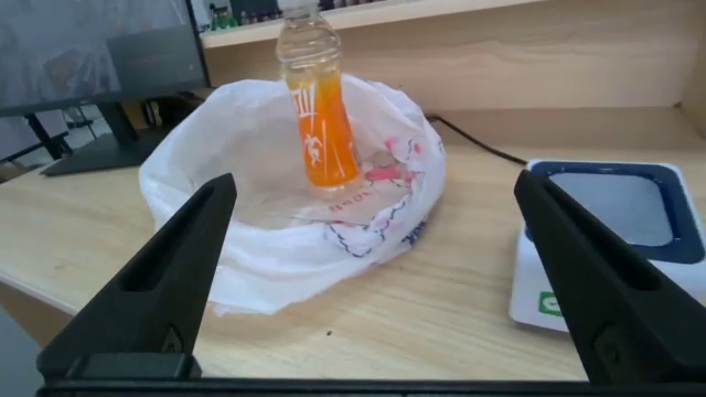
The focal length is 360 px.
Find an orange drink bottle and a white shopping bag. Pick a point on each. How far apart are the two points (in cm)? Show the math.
Orange drink bottle: pixel (320, 121), depth ≈ 38.2 cm
White shopping bag: pixel (254, 259), depth ≈ 30.2 cm
Gap in the image plane ≈ 14.0 cm
Depth gap = 38.2 - 30.2 = 8.0 cm
Total distance = √(gap in the image plane² + depth gap²) = √(14.0² + 8.0²) = 16.1 cm
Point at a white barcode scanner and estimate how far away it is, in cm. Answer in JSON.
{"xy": [629, 207], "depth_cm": 23.2}
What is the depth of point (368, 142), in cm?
46.1
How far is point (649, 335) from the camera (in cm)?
6.6
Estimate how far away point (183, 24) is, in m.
0.596
